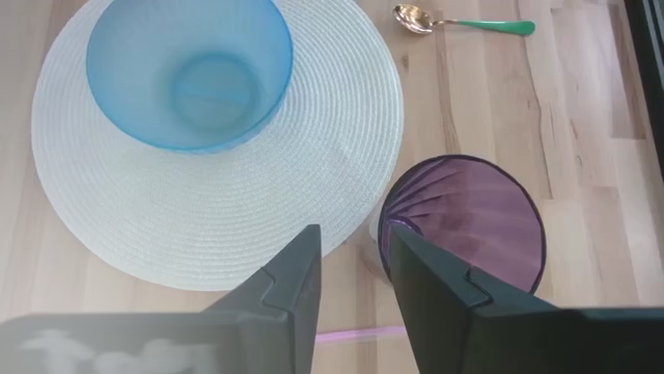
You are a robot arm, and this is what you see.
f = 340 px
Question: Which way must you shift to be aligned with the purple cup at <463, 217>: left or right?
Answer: Right

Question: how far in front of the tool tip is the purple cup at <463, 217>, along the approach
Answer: 3.3 inches

